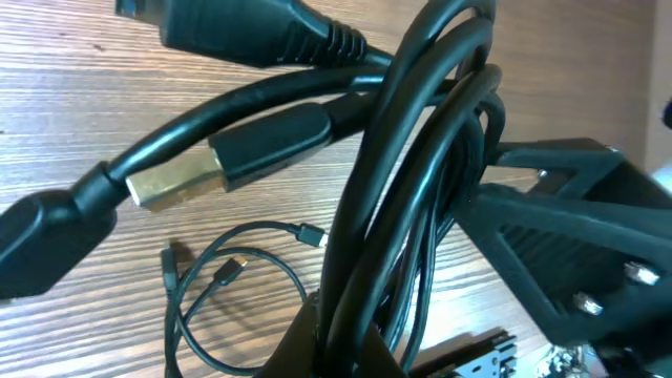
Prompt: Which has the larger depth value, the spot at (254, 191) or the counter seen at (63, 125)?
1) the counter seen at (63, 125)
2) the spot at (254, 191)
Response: 2) the spot at (254, 191)

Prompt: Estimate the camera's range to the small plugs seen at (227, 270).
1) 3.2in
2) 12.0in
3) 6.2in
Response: 2) 12.0in

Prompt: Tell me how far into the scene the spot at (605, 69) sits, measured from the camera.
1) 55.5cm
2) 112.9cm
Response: 1) 55.5cm

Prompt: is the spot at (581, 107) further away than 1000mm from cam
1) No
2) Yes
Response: 1) No

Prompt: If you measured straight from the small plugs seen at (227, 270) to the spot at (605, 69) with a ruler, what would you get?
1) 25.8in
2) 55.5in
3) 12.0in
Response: 1) 25.8in

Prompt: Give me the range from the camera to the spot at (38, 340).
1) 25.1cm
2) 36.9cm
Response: 1) 25.1cm

